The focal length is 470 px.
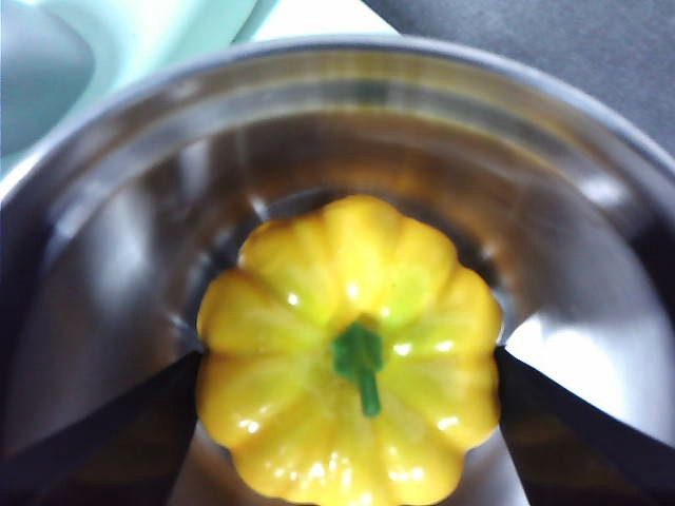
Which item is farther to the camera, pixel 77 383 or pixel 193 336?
pixel 193 336

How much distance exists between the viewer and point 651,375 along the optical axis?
109 mm

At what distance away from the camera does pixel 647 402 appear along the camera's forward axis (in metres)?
0.11

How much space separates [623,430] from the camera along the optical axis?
81mm

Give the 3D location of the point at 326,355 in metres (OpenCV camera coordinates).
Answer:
(-0.004, 0.022, 0.100)

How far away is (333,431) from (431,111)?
0.07 metres

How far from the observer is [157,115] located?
0.09 m

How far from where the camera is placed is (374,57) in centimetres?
8.5

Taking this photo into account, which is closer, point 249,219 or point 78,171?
point 78,171

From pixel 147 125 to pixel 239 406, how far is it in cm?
5.7

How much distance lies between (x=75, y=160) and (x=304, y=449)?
0.223ft

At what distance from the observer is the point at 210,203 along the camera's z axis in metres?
0.12

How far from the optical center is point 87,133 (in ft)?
0.26

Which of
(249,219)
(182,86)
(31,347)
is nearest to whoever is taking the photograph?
(182,86)

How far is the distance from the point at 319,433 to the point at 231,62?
2.81 inches

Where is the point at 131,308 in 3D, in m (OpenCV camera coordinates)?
(-0.055, 0.015, 0.123)

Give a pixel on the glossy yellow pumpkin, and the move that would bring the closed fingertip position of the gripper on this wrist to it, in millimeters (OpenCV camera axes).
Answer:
(350, 346), offset (0, -10, -27)

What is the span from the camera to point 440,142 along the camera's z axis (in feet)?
0.36
